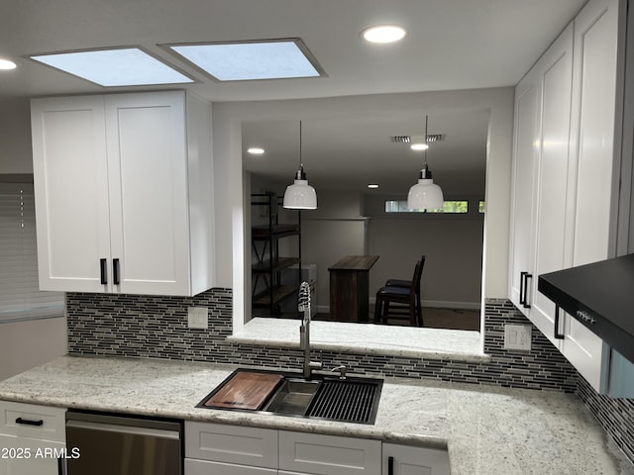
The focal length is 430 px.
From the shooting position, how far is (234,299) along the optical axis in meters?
2.37

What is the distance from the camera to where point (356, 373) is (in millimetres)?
2230

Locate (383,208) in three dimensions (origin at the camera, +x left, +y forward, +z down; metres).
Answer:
(-1.36, 8.69, -0.59)

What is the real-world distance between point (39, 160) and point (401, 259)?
728 cm

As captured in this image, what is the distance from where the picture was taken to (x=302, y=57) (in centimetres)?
158

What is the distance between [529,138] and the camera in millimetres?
1665

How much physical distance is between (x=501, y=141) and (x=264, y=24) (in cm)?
129

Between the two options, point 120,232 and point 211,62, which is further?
point 120,232

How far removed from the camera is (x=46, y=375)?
2213 mm

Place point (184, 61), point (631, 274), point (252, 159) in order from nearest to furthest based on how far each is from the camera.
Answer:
point (631, 274) → point (184, 61) → point (252, 159)

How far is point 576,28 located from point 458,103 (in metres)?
0.85

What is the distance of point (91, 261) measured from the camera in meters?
2.16

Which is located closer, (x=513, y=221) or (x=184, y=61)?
(x=184, y=61)

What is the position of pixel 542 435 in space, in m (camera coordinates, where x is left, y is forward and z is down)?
(-0.86, 1.62, 0.76)

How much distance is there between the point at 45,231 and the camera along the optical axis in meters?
2.19

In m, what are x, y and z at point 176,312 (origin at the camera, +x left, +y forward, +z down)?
(0.80, 2.43, 0.43)

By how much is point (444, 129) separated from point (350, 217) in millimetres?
5499

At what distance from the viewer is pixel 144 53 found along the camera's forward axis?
5.10ft

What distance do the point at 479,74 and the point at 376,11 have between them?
783 mm

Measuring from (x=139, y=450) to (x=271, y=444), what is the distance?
60cm

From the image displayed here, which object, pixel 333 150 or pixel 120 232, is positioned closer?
pixel 120 232

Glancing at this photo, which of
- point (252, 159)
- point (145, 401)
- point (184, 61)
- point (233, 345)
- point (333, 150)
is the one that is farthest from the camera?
point (252, 159)

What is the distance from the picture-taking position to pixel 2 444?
2.04 meters
